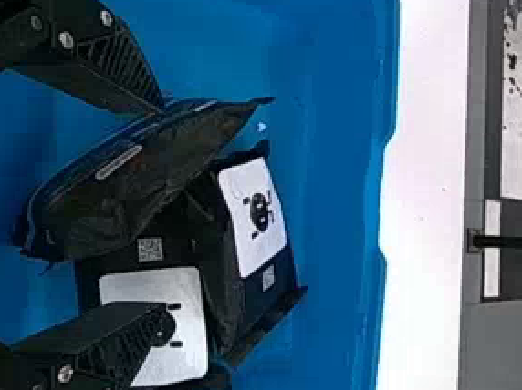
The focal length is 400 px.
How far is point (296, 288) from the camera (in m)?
0.30
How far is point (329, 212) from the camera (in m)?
0.30
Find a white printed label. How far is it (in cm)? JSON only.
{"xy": [247, 188], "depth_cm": 24.0}
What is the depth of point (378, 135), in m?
0.28
